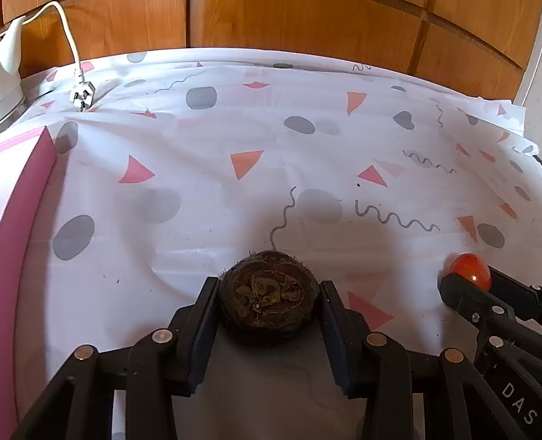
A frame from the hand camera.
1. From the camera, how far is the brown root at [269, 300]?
about 10.1 centimeters
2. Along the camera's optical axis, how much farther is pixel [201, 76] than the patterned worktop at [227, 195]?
about 13.3 centimeters
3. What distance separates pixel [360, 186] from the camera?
about 19.1 centimeters
